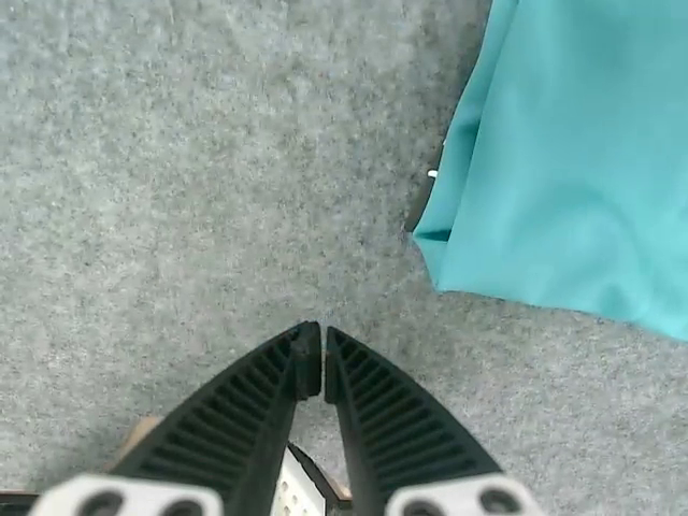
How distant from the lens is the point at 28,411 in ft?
0.854

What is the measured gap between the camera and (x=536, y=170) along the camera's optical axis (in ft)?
0.623

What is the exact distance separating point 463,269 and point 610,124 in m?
0.079

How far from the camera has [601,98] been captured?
184 mm

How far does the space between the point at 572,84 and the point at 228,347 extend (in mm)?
195

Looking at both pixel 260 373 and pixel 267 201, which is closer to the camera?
pixel 260 373

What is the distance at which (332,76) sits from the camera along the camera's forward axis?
20.8cm

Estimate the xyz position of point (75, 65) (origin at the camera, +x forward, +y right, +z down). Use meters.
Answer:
(0.204, -0.117, -0.082)

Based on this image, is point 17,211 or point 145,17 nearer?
point 145,17

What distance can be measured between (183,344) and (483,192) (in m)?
0.165

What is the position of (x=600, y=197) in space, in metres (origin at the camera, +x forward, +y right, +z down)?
(0.198, 0.100, -0.025)

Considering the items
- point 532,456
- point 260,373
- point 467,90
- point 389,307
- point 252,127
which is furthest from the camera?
point 532,456

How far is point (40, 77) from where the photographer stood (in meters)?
0.205

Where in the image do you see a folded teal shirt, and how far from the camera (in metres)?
(581, 141), 0.190 metres

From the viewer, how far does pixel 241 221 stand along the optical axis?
0.228 meters

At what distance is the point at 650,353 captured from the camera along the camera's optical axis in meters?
0.259

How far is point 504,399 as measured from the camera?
265 millimetres

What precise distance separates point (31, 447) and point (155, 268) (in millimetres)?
134
